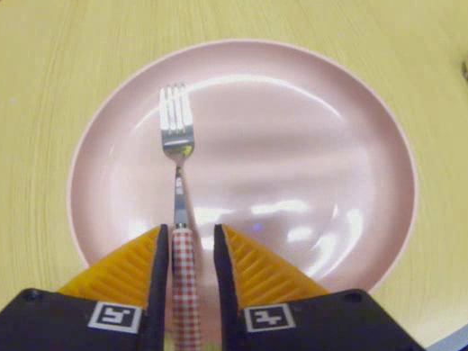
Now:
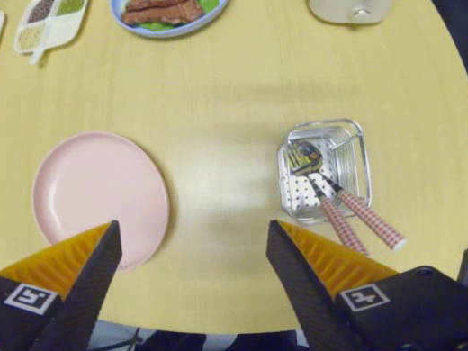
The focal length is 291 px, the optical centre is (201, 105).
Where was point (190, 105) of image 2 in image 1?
[349, 23]
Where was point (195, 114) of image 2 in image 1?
[362, 34]
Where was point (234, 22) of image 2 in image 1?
out of view
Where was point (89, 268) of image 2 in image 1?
on the gripper
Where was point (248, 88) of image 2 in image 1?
[402, 10]
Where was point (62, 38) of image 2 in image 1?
out of view
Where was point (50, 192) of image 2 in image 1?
[105, 188]
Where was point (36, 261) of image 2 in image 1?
on the gripper
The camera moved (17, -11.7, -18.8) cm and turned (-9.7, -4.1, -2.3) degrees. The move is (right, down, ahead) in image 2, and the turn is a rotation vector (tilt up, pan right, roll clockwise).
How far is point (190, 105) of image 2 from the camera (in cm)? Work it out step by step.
Match in image 1: (349, 23)
Lens distortion: too large to triangulate
Depth by eye: about 39.1 cm
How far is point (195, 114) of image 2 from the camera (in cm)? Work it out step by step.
Match in image 1: (362, 34)
Lens distortion: too large to triangulate
Depth by eye: about 38.5 cm
